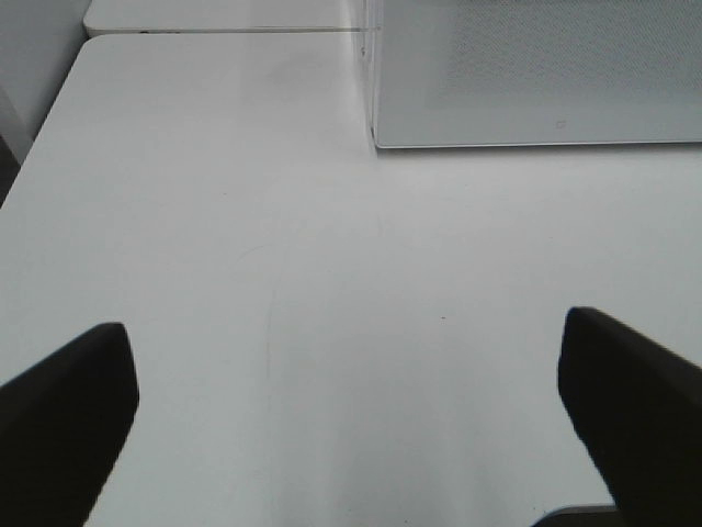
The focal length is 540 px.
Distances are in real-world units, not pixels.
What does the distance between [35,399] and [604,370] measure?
0.100 meters

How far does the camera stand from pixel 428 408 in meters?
0.379

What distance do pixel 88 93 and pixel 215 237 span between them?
0.976ft

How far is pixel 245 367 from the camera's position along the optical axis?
0.400 meters

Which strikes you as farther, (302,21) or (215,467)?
(302,21)

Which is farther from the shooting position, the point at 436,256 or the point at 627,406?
the point at 436,256

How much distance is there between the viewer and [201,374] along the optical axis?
1.300 ft

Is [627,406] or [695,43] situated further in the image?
[695,43]

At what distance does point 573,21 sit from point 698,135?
0.688 feet

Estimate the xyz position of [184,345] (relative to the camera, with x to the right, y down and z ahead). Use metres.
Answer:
(-0.125, 0.080, 0.413)

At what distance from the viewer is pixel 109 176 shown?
0.546 metres

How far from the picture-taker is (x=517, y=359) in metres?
0.406

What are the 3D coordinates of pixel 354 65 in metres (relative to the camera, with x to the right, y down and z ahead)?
(0.007, -0.220, 0.687)

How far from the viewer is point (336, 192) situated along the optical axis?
0.528m

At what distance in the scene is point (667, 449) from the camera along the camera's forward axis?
0.086 meters

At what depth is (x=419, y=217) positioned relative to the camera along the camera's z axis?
1.656 ft

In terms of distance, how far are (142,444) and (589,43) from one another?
47.2 cm

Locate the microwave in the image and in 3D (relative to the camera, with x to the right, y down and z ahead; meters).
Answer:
(538, 71), at (0.170, -0.150, 0.489)
